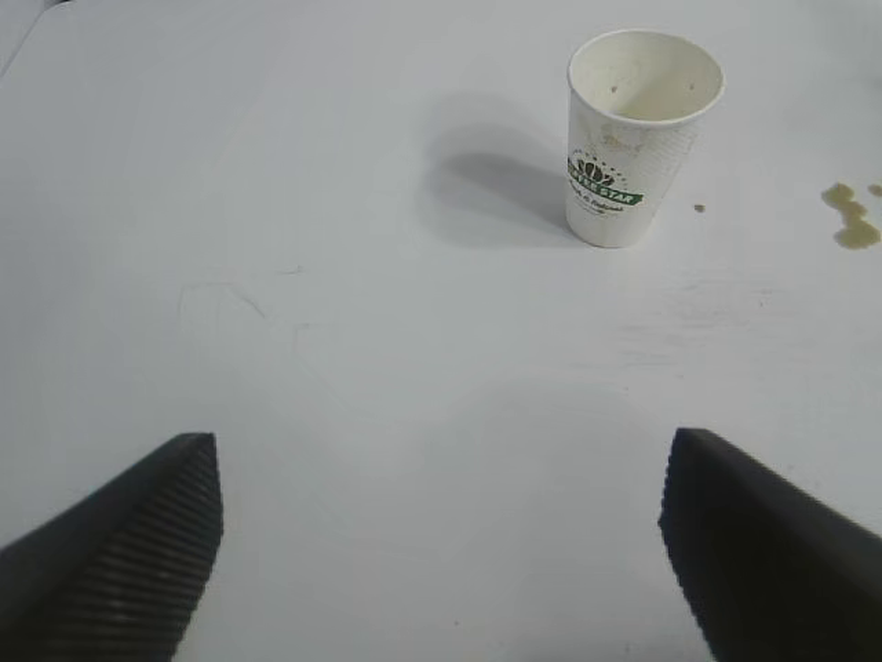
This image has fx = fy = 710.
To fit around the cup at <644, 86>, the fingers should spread 7.4 cm.
